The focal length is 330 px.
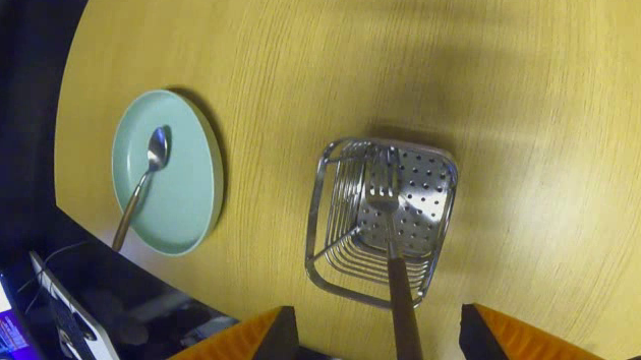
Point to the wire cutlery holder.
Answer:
(332, 214)

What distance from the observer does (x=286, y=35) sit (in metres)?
0.307

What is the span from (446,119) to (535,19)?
5.38 inches

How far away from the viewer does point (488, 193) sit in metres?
0.253

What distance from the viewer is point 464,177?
0.853ft

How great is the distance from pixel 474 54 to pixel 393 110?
3.59 inches

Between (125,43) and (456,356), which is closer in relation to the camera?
(456,356)

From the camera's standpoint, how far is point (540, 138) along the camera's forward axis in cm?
22.8

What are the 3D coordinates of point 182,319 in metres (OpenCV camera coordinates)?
(-0.624, 0.672, 1.238)

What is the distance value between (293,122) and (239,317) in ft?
0.947

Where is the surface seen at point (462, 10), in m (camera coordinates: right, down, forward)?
(0.116, -0.173, 0.237)

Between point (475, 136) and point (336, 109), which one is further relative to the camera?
point (336, 109)

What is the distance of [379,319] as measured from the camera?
315mm

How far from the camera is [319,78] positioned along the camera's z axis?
0.299 m

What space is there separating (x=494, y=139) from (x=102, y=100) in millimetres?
568

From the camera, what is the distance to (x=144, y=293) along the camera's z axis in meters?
1.234

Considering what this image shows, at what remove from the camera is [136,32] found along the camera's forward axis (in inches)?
16.03

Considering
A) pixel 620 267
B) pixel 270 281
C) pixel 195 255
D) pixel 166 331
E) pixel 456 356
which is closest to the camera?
pixel 620 267
